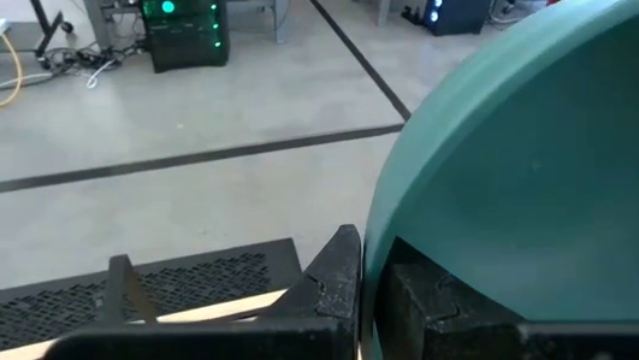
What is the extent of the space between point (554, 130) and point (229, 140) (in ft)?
5.993

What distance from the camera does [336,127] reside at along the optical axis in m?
2.015

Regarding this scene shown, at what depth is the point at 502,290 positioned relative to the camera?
5.13 inches

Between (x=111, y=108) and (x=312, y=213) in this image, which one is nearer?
(x=312, y=213)

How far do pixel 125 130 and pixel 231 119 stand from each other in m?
0.497

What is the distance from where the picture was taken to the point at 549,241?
5.15 inches

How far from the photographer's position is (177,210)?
60.20 inches

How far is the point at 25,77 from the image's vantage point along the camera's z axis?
2058 mm

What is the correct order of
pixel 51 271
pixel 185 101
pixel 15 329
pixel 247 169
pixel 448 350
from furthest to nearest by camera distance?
pixel 185 101 → pixel 247 169 → pixel 51 271 → pixel 15 329 → pixel 448 350

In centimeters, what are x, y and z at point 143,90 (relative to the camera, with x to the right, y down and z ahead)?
(-95.5, -48.5, 212.6)

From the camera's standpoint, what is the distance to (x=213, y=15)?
6.741 feet

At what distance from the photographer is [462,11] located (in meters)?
2.996

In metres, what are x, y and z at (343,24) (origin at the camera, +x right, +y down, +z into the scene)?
(0.190, -1.221, 3.043)

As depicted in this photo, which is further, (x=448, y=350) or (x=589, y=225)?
(x=589, y=225)

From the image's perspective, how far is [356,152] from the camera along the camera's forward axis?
6.162 feet

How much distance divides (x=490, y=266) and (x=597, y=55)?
7.0 cm

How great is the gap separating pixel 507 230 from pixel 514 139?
0.111 feet

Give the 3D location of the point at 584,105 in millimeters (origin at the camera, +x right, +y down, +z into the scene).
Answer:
(74, -21, 107)

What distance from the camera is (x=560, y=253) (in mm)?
132

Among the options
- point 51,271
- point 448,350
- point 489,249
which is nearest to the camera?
point 448,350

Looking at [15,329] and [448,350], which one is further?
[15,329]

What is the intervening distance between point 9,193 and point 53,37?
3.816ft

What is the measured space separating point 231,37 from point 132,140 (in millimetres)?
1193
